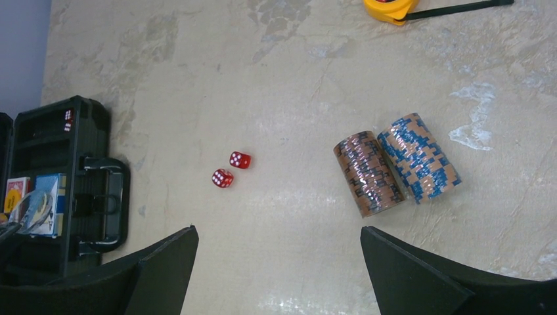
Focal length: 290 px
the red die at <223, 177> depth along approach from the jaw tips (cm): 15.2
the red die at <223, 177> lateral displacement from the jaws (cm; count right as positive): -6.6
